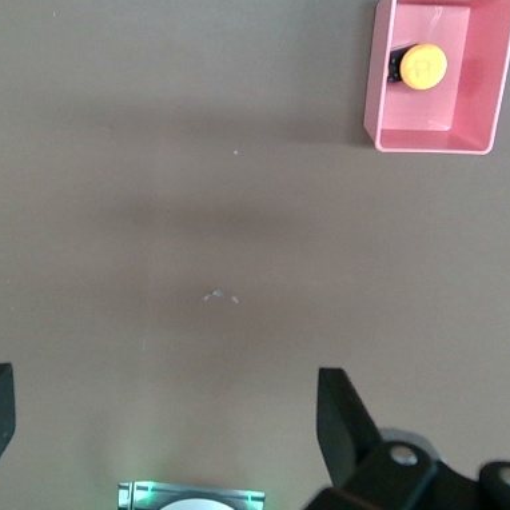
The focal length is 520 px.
Question: Would the yellow button at 425,63 sit on the right once the photo is rotated through 180 degrees?
Answer: no

Question: If someone accidentally deleted half the image and the pink box at 451,116 vanished, which half went, right or left?
Answer: right

Question: Someone sharing the camera's viewpoint is told to glance toward the pink box at 451,116. With 12 o'clock straight ahead, should they glance nearer 9 o'clock or 3 o'clock?
Answer: 3 o'clock

